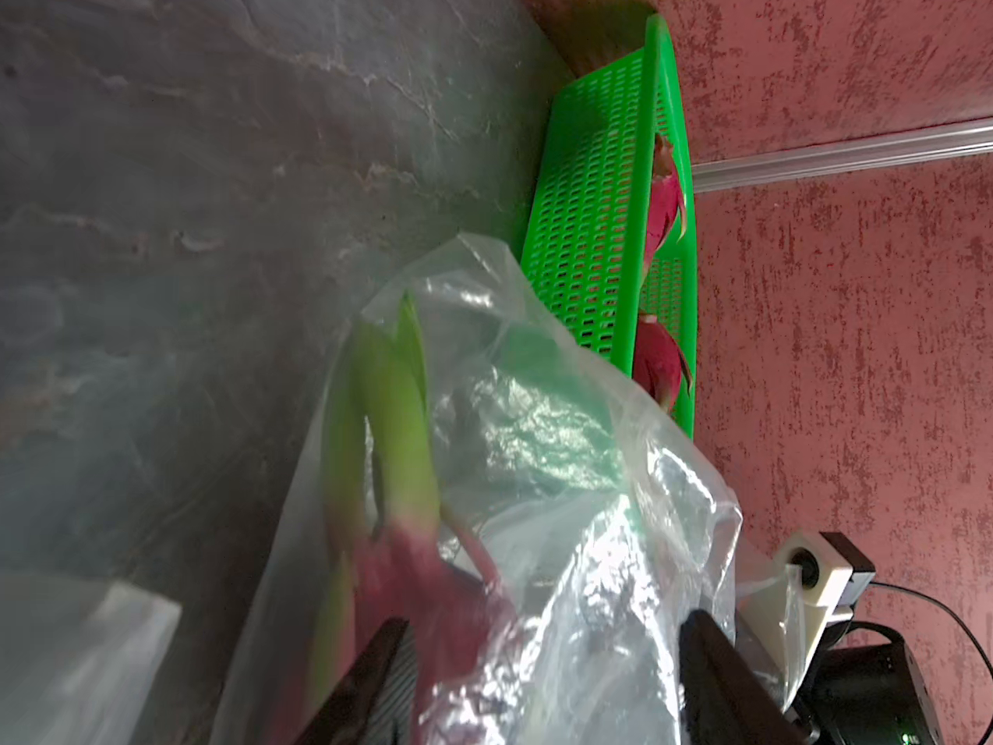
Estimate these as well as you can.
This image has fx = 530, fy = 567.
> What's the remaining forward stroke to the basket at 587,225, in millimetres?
The approach-axis offset between the TCP and the basket at 587,225 is 272 mm.
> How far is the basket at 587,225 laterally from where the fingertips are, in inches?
The TCP must translate sideways to align with the basket at 587,225, by 1.0 in right.
